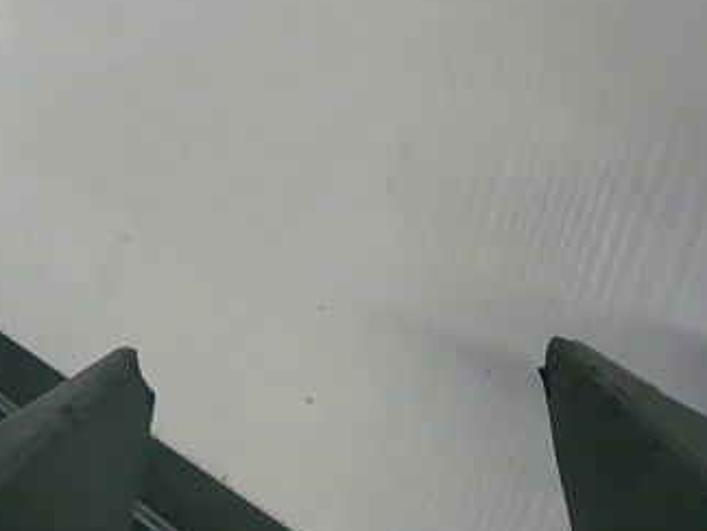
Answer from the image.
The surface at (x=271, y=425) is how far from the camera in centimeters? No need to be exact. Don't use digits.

Twenty-seven centimetres

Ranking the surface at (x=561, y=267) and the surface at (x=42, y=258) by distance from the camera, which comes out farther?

The surface at (x=42, y=258)

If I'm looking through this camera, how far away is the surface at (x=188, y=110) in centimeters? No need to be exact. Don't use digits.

Thirty-one centimetres

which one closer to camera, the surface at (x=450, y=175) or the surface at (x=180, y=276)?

The surface at (x=450, y=175)

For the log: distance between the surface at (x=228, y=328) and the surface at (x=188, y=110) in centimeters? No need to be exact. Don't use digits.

Eight centimetres

